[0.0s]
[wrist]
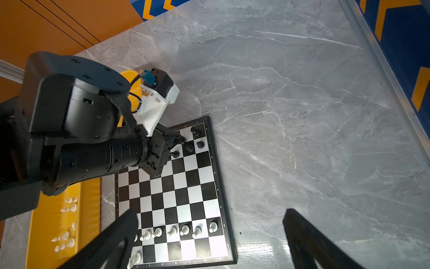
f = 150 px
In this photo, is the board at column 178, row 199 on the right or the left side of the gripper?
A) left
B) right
A)
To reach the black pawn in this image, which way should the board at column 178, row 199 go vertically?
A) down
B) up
B)
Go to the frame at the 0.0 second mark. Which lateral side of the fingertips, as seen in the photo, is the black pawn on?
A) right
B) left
B)
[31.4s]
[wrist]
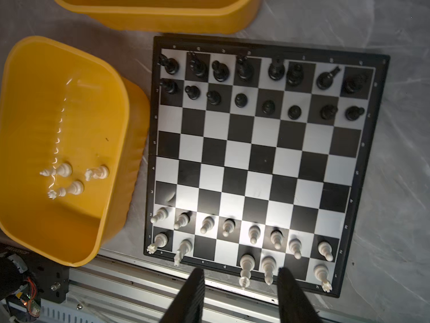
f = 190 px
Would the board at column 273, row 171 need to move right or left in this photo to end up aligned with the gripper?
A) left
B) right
A)
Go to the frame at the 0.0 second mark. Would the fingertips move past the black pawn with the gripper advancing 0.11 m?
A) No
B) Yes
A)
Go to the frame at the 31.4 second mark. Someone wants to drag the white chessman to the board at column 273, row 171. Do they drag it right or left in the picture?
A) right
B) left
A)
